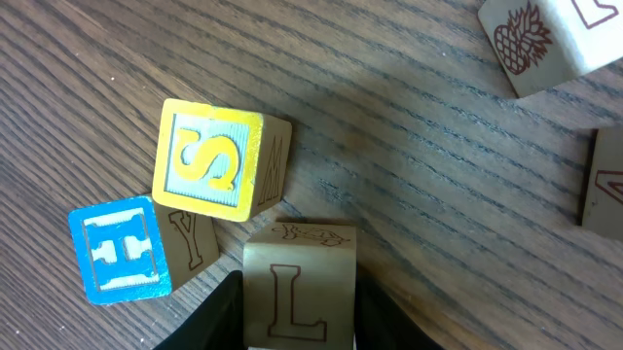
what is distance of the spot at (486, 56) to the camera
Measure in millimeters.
Maybe 100 millimeters.
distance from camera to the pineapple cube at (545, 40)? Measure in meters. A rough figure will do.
The pineapple cube at (545, 40) sits about 0.07 meters away.
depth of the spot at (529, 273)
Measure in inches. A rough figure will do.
It's about 4 inches away.
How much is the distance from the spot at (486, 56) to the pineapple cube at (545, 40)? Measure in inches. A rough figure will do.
About 1 inch.
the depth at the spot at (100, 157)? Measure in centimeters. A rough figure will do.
I'd say 13 centimeters.
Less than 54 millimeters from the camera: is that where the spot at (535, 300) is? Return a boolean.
False
